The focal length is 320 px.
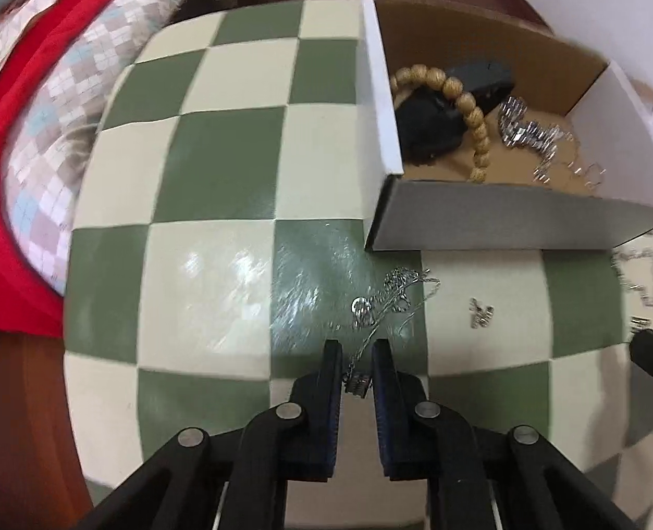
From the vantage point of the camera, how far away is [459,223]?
0.405 feet

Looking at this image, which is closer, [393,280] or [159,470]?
[159,470]

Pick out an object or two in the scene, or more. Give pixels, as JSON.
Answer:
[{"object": "thin silver chain", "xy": [394, 291]}]

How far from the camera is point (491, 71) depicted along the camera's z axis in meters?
0.13

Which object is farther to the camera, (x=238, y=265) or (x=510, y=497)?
(x=238, y=265)

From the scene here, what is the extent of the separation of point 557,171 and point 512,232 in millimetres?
96

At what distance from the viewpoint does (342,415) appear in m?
0.14

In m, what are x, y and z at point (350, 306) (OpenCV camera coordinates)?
(0.011, 0.020, 0.153)

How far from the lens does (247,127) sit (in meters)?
0.18

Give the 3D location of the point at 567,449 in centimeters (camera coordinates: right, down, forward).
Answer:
(14.1, 11.2, 12.6)

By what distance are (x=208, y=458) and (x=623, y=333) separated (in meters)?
0.24

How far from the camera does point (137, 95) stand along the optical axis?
0.20 m

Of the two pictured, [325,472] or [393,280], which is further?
[393,280]

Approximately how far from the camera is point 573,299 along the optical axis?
0.15 metres

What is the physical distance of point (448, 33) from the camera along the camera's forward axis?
0.14 metres

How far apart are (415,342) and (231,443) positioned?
0.341ft

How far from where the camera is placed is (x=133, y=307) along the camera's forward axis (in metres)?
0.15

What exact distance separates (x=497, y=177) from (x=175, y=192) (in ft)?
0.64
